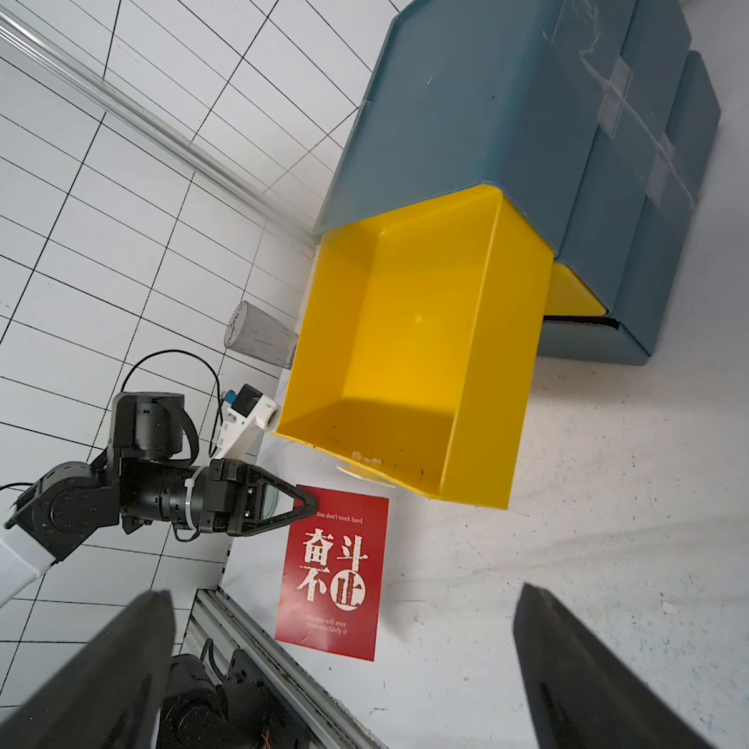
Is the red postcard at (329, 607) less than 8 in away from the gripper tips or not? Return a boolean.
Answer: False
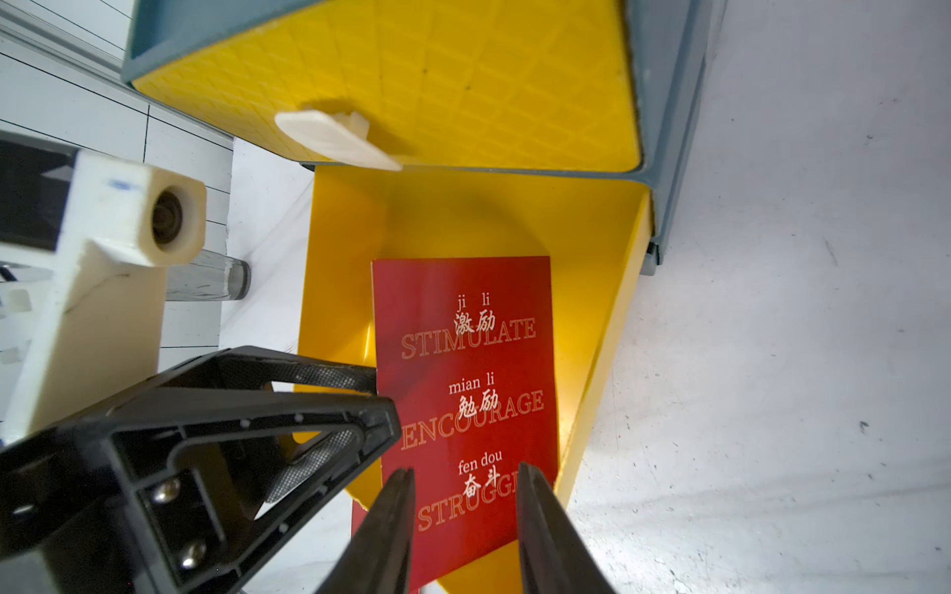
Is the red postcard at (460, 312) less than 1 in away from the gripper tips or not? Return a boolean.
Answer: False
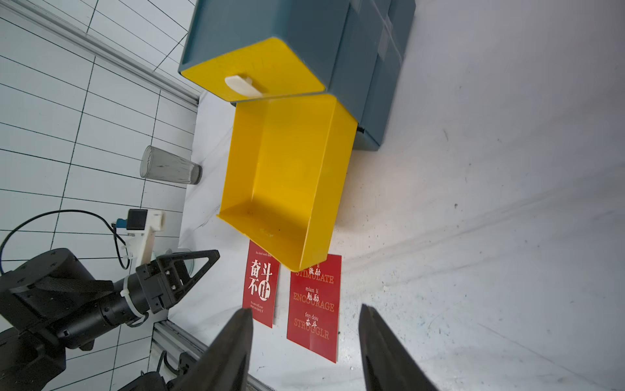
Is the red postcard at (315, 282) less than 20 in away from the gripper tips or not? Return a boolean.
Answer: True
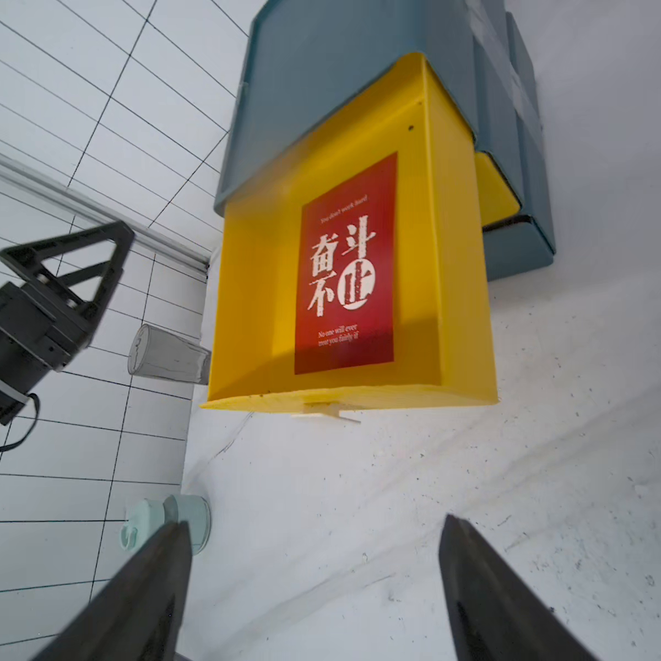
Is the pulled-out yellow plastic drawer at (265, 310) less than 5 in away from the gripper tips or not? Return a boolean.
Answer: False
